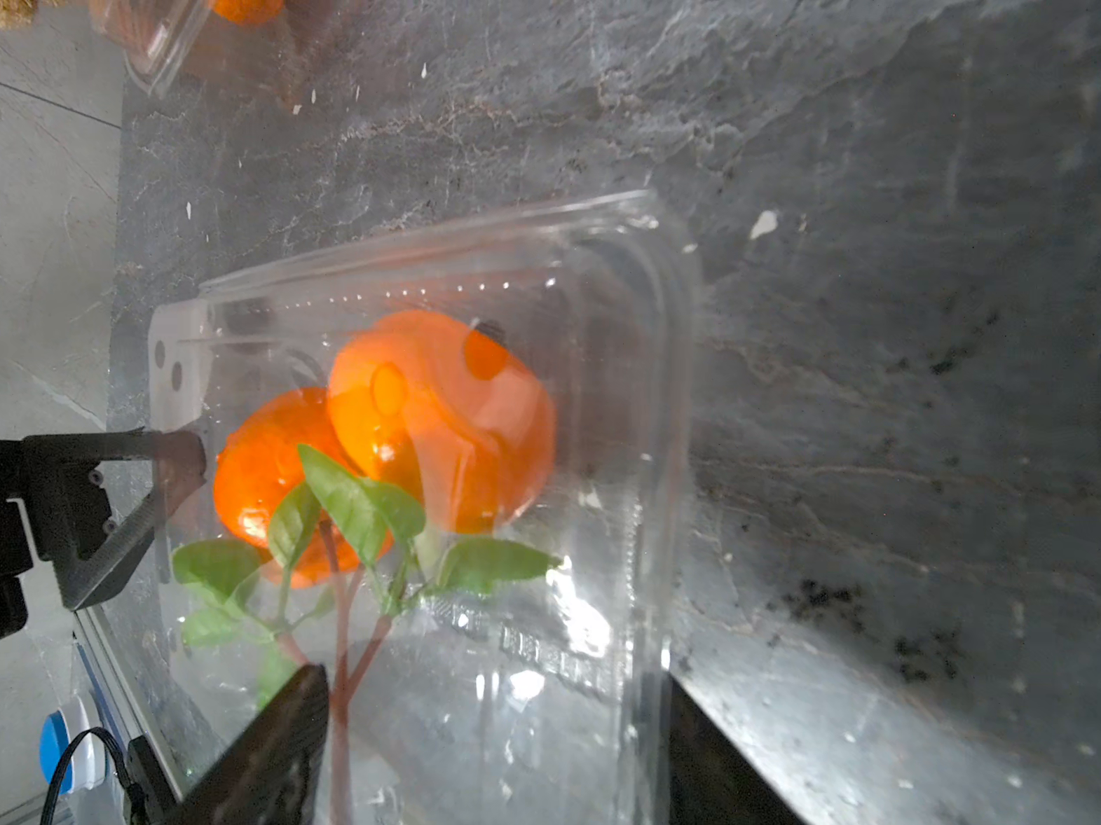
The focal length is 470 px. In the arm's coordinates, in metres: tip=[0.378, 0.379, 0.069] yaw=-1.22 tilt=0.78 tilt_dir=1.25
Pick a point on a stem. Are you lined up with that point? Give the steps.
Stem: at (338, 737)
Spot straight below the gripper: (602, 608)
Error right in the picture ~ -0.017 m
Error up in the picture ~ -0.003 m
Picture right, in the arm's axes = (cos(yaw), sin(yaw)) = (cos(-1.22), sin(-1.22)) = (0.344, -0.939)
Picture up, in the arm's axes = (-sin(yaw), cos(yaw)) = (0.939, 0.344)
Move = error right * picture right + error up * picture up = -0.017 * (0.344, -0.939) + (-0.003) * (0.939, 0.344) = (-0.009, 0.015) m
New position = tip + move = (0.378, 0.379) + (-0.009, 0.015) = (0.369, 0.394) m
Distance to move = sqrt((-0.009)**2 + 0.015**2) = 0.017 m
Lined up (within 0.02 m)? 0.017 < 0.02, so yes
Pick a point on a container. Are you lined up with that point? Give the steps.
Container: at (563, 652)
Spot straight below the gripper: (602, 608)
Error right in the picture ~ -0.012 m
Error up in the picture ~ -0.015 m
Picture right, in the arm's axes = (cos(yaw), sin(yaw)) = (cos(-1.22), sin(-1.22)) = (0.344, -0.939)
Picture up, in the arm's axes = (-sin(yaw), cos(yaw)) = (0.939, 0.344)
Move = error right * picture right + error up * picture up = -0.012 * (0.344, -0.939) + (-0.015) * (0.939, 0.344) = (-0.018, 0.006) m
New position = tip + move = (0.378, 0.379) + (-0.018, 0.006) = (0.360, 0.385) m
Distance to move = sqrt((-0.018)**2 + 0.006**2) = 0.019 m
Lined up (within 0.02 m)? 0.019 < 0.02, so yes
